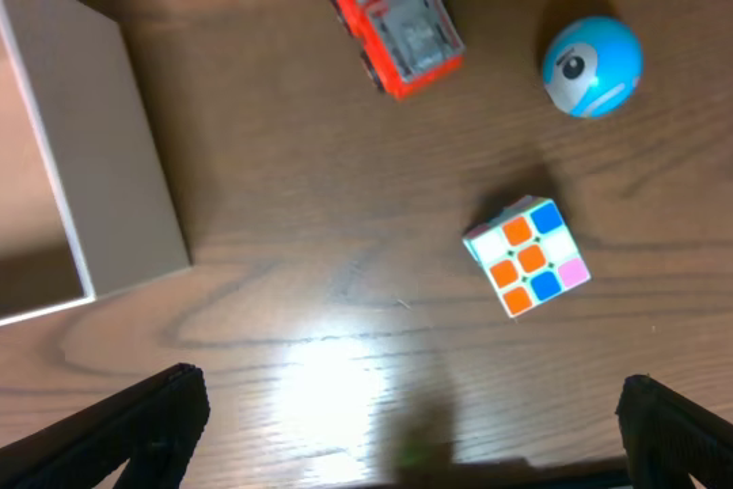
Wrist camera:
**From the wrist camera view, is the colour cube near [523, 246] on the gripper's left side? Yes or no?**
no

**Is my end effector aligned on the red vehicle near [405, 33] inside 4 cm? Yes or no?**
no

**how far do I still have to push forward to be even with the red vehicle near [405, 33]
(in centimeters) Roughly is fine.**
about 19 cm

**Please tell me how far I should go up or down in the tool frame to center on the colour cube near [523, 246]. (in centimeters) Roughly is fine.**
down 4 cm

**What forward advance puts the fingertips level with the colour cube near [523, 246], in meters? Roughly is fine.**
about 0.17 m

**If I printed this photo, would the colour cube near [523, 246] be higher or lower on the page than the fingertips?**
higher

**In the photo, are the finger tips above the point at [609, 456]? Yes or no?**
yes

